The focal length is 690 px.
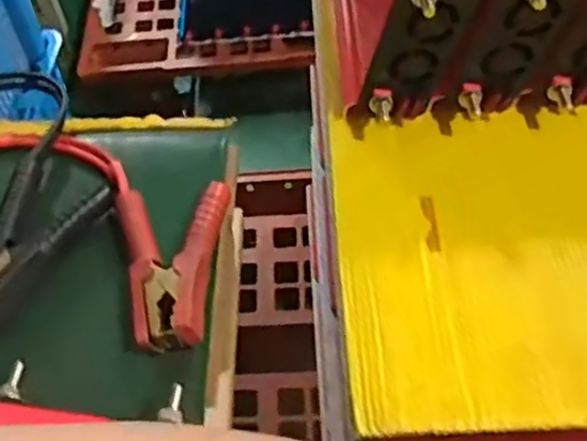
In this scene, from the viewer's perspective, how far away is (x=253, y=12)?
5.313 feet

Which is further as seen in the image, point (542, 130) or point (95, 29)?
point (95, 29)

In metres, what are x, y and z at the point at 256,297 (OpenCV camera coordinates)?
(-0.069, 0.140, 1.265)

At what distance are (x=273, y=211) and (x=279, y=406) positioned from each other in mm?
404

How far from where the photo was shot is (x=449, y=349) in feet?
1.492

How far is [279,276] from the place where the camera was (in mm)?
1283

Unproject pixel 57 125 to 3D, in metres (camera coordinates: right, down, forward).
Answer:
(-0.208, -0.083, 0.600)

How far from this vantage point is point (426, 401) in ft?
1.426

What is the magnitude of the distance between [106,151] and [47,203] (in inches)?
2.58

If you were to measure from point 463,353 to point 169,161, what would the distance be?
291mm

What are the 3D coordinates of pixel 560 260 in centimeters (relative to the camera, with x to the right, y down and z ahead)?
(18.7, 2.8, 49.5)

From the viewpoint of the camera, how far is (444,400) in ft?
1.425

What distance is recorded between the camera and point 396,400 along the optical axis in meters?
0.437

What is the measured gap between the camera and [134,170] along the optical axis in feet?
1.925

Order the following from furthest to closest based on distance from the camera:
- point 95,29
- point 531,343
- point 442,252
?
point 95,29
point 442,252
point 531,343

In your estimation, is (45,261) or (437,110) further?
(437,110)

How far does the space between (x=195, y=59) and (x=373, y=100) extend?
1226mm

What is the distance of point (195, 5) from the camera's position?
5.324 ft

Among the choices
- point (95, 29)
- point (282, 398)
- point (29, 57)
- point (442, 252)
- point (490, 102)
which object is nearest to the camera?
point (442, 252)

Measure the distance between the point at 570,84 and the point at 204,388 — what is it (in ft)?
1.161

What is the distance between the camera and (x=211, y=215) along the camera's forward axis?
52.8 centimetres

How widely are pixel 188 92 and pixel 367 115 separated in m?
1.293

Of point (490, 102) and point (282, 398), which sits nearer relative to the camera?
point (490, 102)
